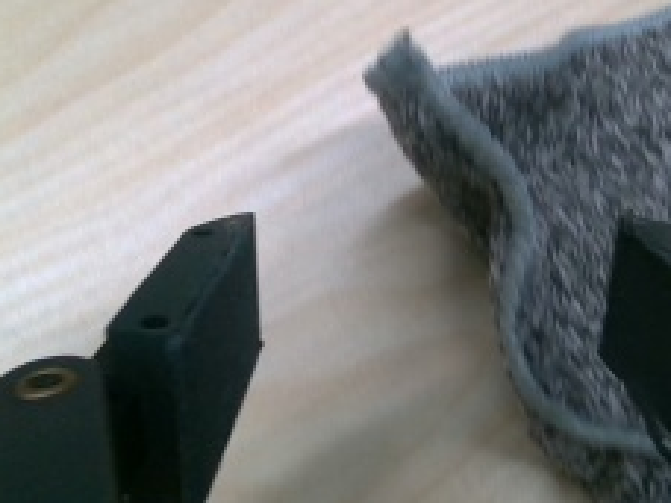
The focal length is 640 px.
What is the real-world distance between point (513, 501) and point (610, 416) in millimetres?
28

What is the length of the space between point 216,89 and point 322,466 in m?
0.098

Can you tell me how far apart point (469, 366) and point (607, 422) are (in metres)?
0.032

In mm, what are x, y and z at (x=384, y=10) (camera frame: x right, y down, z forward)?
(14, -69, 180)

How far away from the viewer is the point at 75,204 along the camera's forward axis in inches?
6.16

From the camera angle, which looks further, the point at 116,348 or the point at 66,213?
the point at 66,213

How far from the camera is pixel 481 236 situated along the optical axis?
147 millimetres

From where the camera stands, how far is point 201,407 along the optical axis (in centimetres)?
7.8

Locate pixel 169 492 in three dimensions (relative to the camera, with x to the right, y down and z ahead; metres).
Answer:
(-0.019, 0.027, 0.075)

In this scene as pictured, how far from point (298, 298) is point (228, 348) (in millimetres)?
60

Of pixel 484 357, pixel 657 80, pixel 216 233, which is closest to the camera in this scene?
pixel 216 233

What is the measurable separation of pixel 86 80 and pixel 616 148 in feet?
0.459

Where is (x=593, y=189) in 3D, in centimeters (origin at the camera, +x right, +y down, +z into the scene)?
(6.5, -1.6, 15.7)

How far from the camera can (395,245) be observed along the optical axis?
15.4cm

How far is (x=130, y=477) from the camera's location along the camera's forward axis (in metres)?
0.074

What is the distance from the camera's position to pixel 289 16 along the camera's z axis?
178 millimetres

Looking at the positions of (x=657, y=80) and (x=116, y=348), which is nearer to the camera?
(x=116, y=348)

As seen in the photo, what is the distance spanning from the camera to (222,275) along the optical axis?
3.36 inches

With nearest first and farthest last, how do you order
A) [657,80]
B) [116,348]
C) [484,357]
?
[116,348]
[484,357]
[657,80]

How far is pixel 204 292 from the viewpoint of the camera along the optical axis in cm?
8.0

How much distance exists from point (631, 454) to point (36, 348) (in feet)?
0.421

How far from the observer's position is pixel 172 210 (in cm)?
15.6

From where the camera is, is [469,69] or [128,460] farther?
[469,69]
